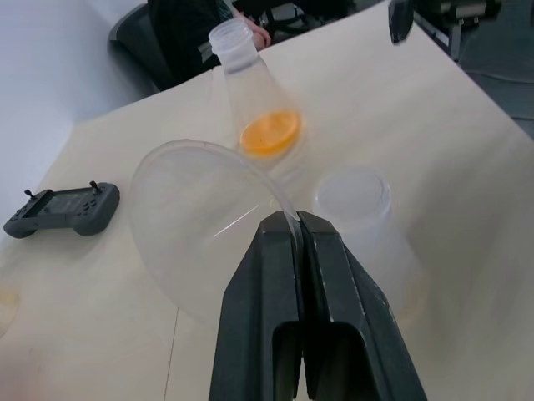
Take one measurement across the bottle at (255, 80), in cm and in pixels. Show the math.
Actual size ≈ 18.5 cm
Edges: (239, 18), (276, 158)
Size in the image = √((276 − 239)² + (158 − 18)²) = 145 px
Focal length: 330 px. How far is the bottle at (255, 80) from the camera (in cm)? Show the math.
Distance = focal length × actual size ÷ size in the image = 330 × 18.5 ÷ 145 = 42.1 cm
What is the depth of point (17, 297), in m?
0.504
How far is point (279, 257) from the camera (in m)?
0.068
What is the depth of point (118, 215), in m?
0.550
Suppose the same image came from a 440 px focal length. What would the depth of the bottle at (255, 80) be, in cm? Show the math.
Distance = focal length × actual size ÷ size in the image = 440 × 18.5 ÷ 145 = 56.1 cm
